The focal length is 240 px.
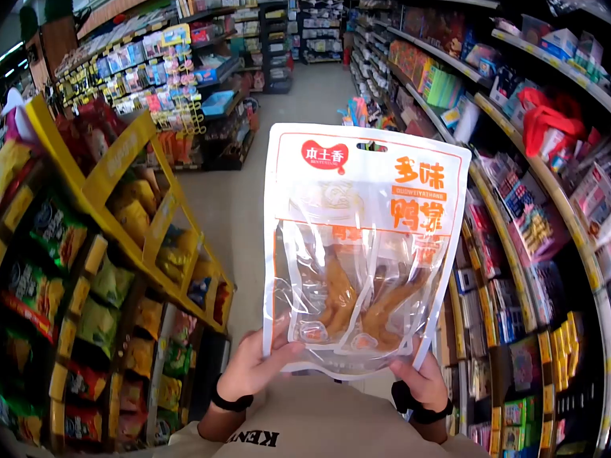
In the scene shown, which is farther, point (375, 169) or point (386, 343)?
point (386, 343)

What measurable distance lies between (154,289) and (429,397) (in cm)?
83.6

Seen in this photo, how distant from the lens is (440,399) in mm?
228

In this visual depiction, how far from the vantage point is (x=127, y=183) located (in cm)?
61.6

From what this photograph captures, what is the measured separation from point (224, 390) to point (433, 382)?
0.827ft

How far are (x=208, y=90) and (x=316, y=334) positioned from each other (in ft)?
7.040

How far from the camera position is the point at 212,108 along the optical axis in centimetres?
171.4

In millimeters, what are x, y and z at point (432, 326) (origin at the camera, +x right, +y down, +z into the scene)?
(140, 107, 227)

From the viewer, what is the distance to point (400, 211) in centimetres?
20.5

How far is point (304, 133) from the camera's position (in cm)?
20.8

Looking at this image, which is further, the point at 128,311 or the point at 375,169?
the point at 128,311

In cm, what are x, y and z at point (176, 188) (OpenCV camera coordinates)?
(-47.1, -14.9, 79.4)

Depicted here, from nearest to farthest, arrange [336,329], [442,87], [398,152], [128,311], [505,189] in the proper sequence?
[398,152], [336,329], [128,311], [505,189], [442,87]

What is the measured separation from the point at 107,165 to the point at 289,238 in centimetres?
54.1

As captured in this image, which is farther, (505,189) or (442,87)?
(442,87)

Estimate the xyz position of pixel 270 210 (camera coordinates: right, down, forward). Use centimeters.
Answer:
(-3.3, -1.7, 22.4)

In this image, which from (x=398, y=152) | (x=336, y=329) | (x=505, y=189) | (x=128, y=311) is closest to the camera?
(x=398, y=152)

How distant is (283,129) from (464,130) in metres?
1.102

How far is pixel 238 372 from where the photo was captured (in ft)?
0.756

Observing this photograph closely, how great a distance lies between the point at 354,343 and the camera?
0.763 feet

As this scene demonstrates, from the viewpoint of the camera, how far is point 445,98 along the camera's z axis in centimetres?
116.1

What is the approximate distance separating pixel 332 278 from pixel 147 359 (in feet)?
2.571

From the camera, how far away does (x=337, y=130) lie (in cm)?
20.7
